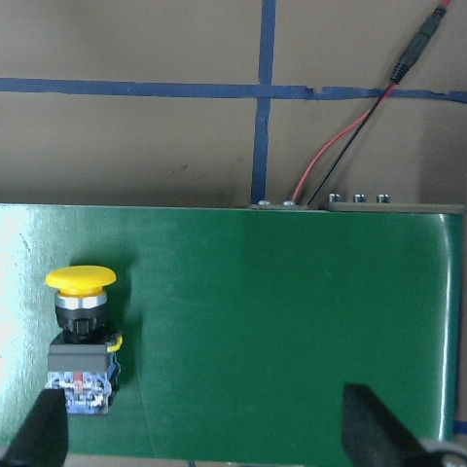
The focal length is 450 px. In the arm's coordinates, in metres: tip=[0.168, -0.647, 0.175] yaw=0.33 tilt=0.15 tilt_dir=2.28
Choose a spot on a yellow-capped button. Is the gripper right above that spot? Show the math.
Yellow-capped button: at (76, 281)
Where the gripper would land: (199, 333)
Gap right in the picture ≈ -0.067 m
Gap up in the picture ≈ 0.035 m
Picture right, in the arm's axes = (cos(yaw), sin(yaw)) = (cos(0.33), sin(0.33)) = (0.946, 0.324)
Picture up, in the arm's axes = (-sin(yaw), cos(yaw)) = (-0.324, 0.946)
Move = gap right × picture right + gap up × picture up = -0.067 × (0.946, 0.324) + 0.035 × (-0.324, 0.946) = (-0.075, 0.011) m
Target = tip + move = (0.168, -0.647) + (-0.075, 0.011) = (0.093, -0.636) m
Distance to move = √((-0.075)² + 0.011²) = 0.076 m
Lined up (within 0.02 m)? 0.076 ≥ 0.02, so no
